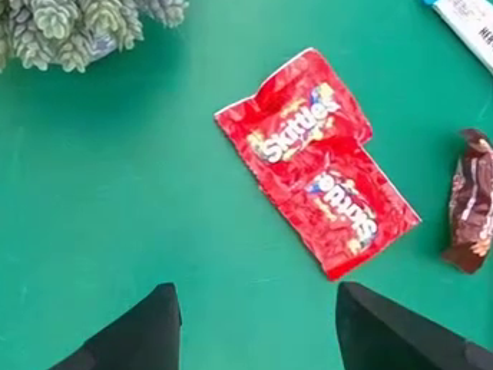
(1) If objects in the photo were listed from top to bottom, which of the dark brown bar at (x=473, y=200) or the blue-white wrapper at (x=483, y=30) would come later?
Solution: the dark brown bar
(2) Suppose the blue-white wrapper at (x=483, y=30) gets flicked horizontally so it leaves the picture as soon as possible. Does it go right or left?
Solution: right
